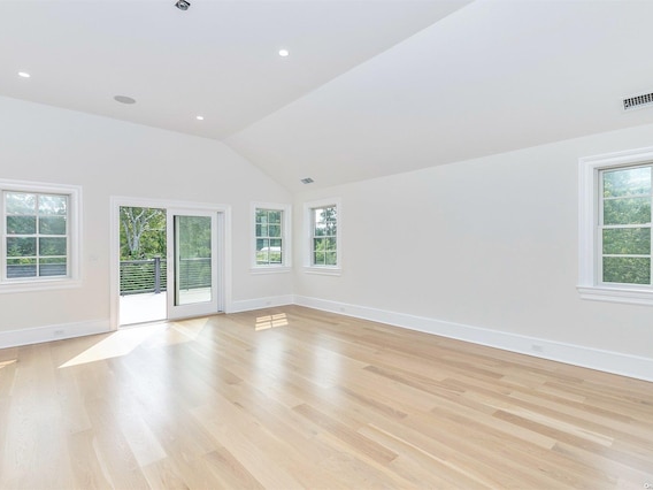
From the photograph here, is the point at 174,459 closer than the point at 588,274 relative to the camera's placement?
Yes

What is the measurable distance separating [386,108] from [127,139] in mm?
4041

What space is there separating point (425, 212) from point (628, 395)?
9.89ft

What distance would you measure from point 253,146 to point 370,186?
88.6 inches

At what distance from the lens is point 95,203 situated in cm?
497

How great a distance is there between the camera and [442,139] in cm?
444

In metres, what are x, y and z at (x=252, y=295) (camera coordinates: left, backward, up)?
(1.50, -6.77, -1.01)

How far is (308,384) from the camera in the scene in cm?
322

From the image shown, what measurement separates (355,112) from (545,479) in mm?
4044

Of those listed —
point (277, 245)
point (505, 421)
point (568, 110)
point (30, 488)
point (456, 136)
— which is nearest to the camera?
point (30, 488)

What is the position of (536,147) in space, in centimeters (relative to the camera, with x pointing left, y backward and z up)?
(-246, -404, 114)

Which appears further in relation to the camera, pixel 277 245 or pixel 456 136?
pixel 277 245

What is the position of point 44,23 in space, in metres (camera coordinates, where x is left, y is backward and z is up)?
(2.45, -2.85, 1.92)

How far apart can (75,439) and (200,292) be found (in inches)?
160

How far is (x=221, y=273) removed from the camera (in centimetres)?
646

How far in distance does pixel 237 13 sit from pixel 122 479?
3379 mm

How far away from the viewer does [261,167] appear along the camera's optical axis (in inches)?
267

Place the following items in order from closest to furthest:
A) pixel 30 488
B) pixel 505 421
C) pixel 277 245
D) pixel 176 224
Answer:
1. pixel 30 488
2. pixel 505 421
3. pixel 176 224
4. pixel 277 245

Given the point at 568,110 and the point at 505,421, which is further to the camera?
the point at 568,110

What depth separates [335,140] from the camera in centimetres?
519

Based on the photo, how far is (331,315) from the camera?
622cm

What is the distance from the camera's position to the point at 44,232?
4665 mm

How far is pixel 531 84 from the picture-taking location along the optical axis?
131 inches
